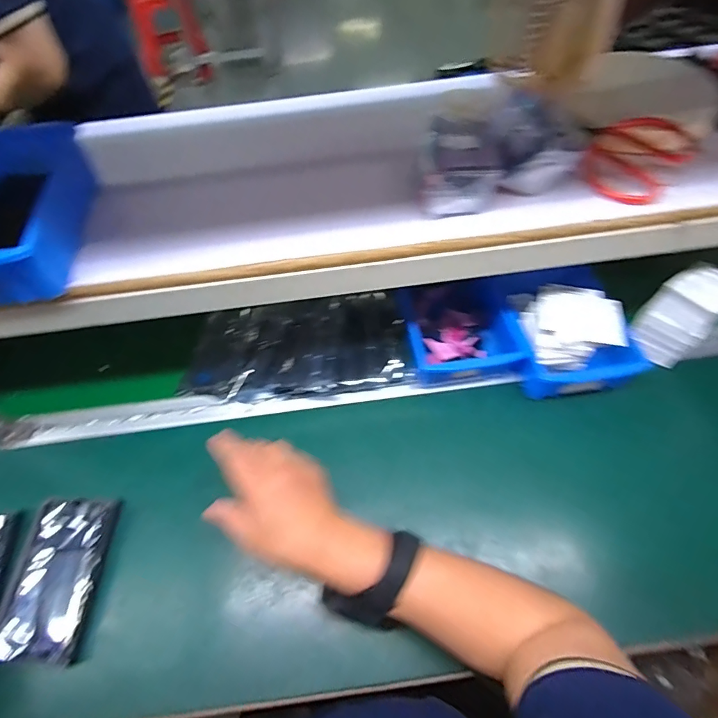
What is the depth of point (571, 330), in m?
0.49
